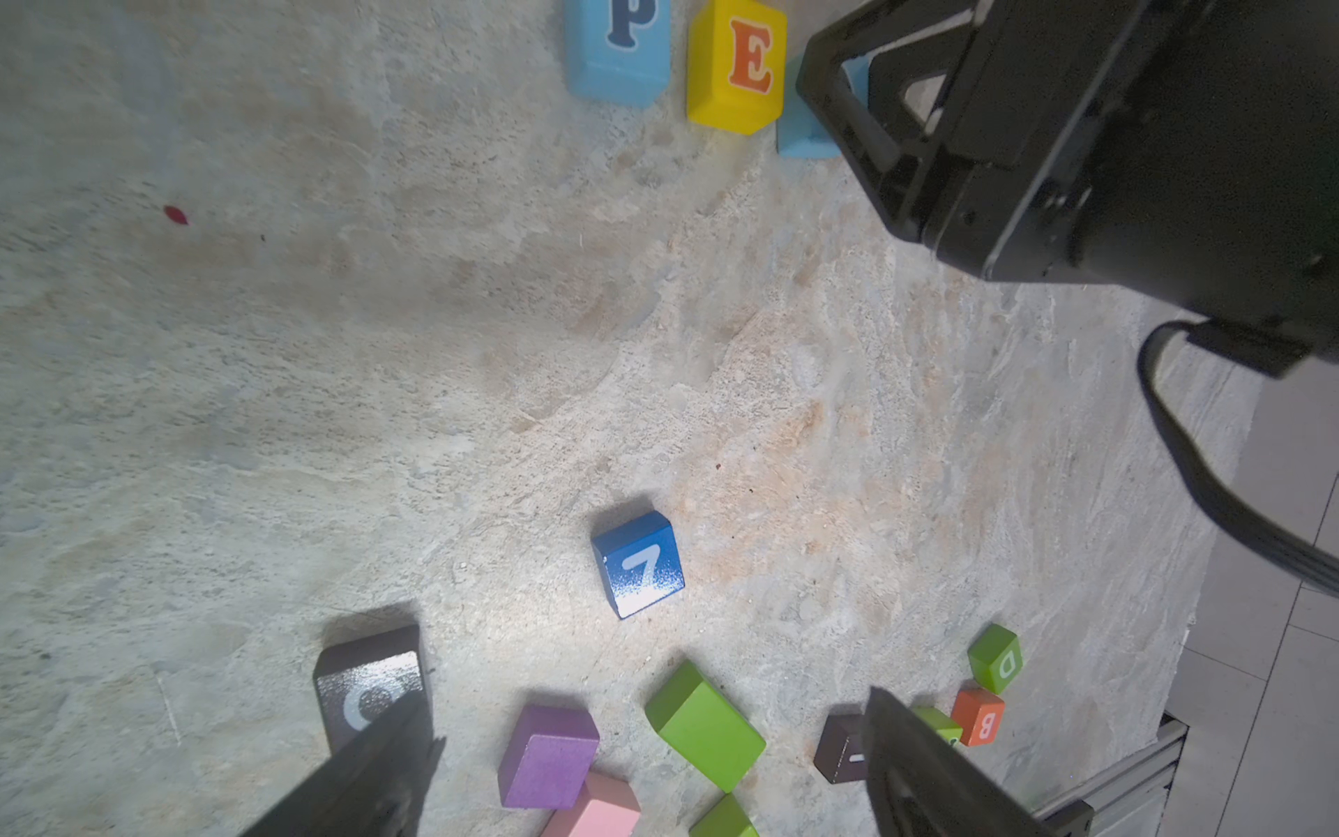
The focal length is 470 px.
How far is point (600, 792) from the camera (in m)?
0.19
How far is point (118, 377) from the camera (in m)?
0.12
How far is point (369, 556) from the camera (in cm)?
15.0
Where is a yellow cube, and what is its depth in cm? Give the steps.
Position in the image: (736, 33)
Edge pixels: (688, 65), (784, 68)
Size in pixels = √((784 − 688)² + (68 − 65)²) = 96 px
Real size ≈ 3.2 cm
Distance from the camera = focal length × real size ÷ size in pixels = 470 × 3.2 ÷ 96 = 15.7 cm
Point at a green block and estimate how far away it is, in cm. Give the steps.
Position in the image: (694, 719)
Edge pixels: (681, 753), (729, 704)
Size in pixels = √((729 − 681)² + (753 − 704)²) = 69 px
Real size ≈ 2.8 cm
Distance from the camera = focal length × real size ÷ size in pixels = 470 × 2.8 ÷ 69 = 19.1 cm
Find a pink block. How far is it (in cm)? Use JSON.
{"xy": [607, 809], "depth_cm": 19.2}
